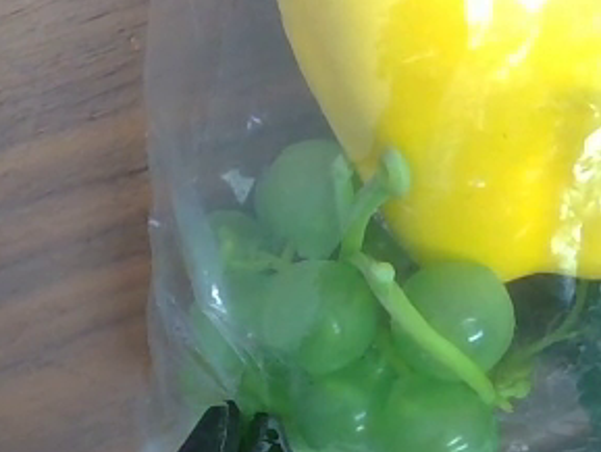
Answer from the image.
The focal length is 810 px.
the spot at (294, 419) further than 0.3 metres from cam No
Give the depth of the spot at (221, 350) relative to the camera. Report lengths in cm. 14.9 centimetres
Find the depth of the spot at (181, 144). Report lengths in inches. 6.7 inches
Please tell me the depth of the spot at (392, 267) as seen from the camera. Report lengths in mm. 132 millimetres
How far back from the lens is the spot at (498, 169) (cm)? 11.7 centimetres
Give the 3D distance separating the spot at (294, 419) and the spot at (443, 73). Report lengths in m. 0.063 metres
